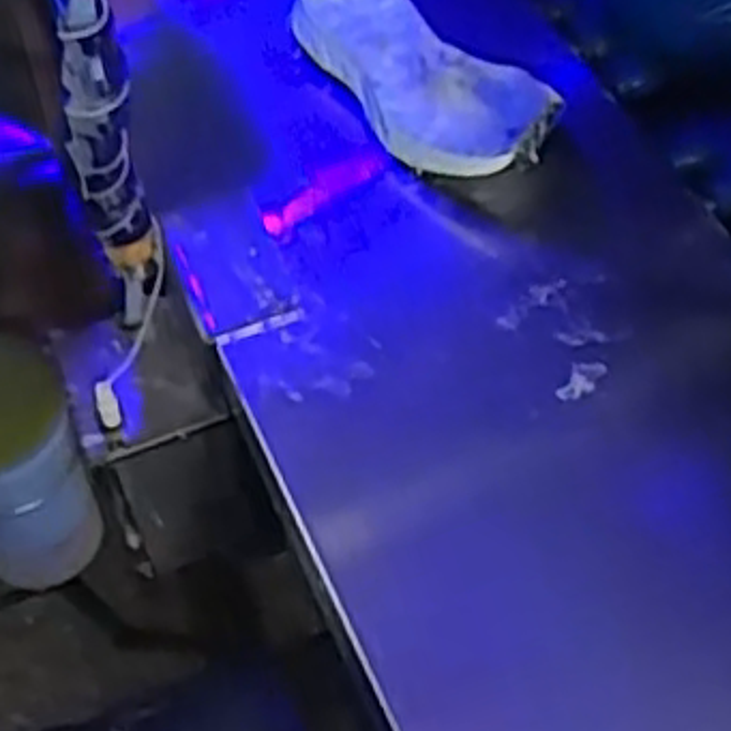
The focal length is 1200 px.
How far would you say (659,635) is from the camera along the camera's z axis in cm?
55.2

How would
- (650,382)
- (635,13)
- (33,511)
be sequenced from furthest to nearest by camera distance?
(635,13)
(33,511)
(650,382)

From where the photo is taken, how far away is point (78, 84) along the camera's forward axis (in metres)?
0.464

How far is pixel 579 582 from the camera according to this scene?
21.31 inches

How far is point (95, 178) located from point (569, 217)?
0.225 meters

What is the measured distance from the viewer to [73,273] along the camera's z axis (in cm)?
76.4

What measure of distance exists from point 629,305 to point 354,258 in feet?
0.414

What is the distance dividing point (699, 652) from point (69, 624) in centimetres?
76.9

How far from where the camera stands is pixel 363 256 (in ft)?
1.832

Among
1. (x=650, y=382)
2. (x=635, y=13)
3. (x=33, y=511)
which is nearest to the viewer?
(x=650, y=382)

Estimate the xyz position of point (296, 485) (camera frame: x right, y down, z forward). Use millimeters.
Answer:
(-29, 51, 506)

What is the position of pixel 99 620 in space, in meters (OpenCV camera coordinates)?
(-0.258, 0.247, 1.163)

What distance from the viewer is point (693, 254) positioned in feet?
1.792

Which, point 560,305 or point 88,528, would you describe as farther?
point 88,528

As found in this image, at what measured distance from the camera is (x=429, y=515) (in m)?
0.519

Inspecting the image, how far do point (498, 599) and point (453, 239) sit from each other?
16.8 centimetres

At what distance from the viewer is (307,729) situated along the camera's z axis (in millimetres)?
542

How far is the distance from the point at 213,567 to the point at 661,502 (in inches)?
27.13

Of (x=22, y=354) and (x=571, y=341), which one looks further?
(x=22, y=354)

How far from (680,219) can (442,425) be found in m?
0.161

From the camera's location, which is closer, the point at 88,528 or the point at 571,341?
the point at 571,341

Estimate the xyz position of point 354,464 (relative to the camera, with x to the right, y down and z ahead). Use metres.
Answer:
(-0.005, 0.042, 0.507)

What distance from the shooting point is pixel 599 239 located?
1.839 feet
